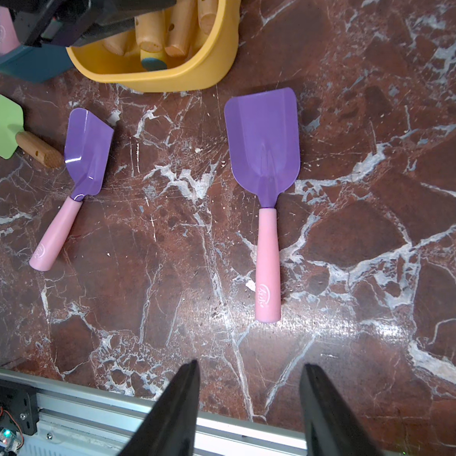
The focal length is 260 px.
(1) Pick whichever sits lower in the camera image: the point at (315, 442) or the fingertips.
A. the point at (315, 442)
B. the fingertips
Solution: A. the point at (315, 442)
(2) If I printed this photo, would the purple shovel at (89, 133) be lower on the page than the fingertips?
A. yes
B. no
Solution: B. no
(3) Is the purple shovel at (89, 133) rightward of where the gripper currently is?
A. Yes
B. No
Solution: B. No
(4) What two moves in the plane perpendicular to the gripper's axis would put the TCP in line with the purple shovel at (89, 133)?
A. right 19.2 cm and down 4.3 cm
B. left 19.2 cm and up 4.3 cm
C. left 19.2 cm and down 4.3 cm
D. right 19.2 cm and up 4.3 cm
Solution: B. left 19.2 cm and up 4.3 cm
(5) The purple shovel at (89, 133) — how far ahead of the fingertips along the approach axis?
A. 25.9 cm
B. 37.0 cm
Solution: A. 25.9 cm
